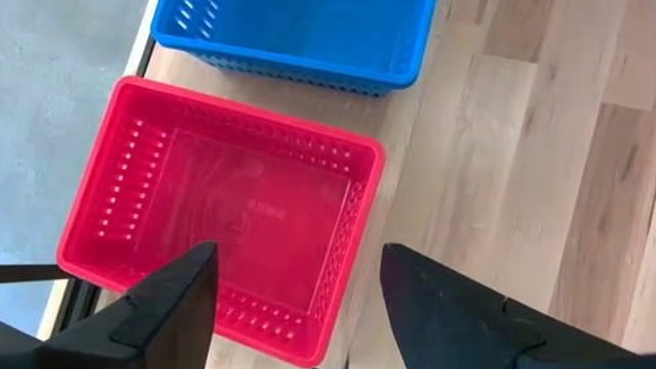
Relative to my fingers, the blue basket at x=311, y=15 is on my right.
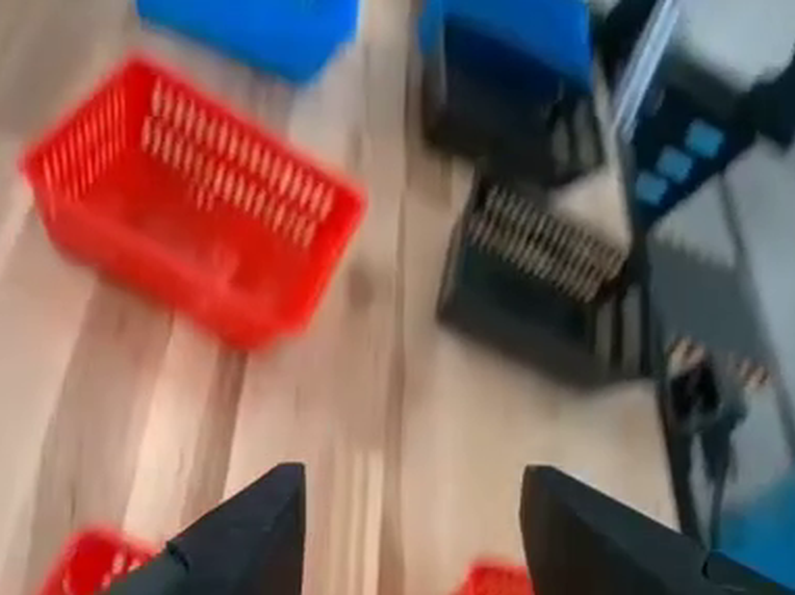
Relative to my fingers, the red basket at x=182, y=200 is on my left.
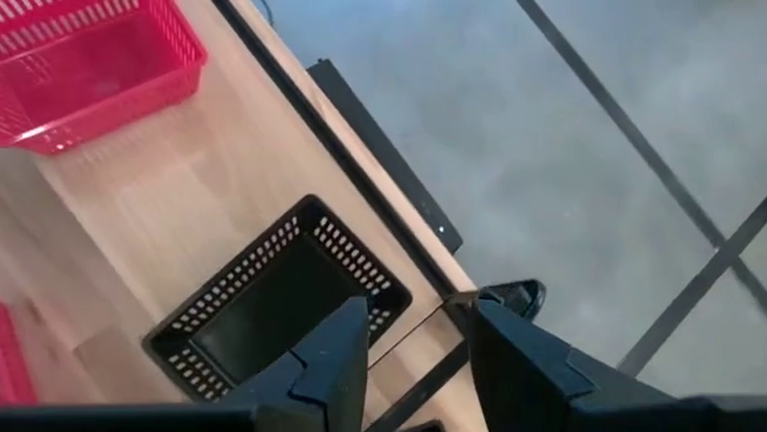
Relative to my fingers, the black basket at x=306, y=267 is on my left.
